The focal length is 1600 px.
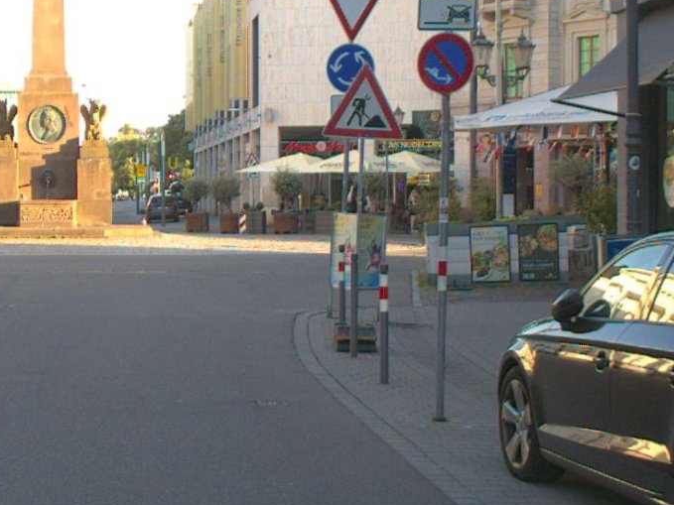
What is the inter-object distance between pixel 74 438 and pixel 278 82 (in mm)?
62228

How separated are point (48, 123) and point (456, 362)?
30.8 m

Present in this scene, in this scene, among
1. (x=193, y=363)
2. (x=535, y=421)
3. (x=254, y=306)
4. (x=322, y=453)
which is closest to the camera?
(x=535, y=421)

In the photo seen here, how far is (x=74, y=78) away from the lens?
1770 inches

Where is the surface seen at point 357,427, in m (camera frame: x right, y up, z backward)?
(0.13, -1.13, -11.03)

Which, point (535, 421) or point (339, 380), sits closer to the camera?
point (535, 421)

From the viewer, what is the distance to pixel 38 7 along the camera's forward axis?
4498 cm

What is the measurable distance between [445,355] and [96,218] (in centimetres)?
2925

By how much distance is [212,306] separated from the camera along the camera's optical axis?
2151cm

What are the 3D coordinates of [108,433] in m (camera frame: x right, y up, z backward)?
(-1.49, -1.13, -10.46)

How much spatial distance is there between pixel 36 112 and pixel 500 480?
37.0 meters

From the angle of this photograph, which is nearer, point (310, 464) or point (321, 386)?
point (310, 464)

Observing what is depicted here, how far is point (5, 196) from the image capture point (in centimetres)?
4403

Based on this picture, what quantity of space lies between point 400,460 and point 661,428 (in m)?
2.58

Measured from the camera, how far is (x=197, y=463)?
30.6 ft

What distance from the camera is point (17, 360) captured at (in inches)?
575

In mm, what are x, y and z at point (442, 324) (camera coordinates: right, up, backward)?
(1244, -822, -19614)

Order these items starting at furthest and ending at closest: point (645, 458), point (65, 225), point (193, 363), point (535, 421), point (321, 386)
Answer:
1. point (65, 225)
2. point (193, 363)
3. point (321, 386)
4. point (535, 421)
5. point (645, 458)

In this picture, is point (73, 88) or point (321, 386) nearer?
point (321, 386)

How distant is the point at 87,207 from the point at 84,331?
90.0 feet

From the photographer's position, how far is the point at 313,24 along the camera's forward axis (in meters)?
71.3

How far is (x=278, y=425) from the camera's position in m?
11.0

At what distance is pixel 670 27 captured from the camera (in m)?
20.9
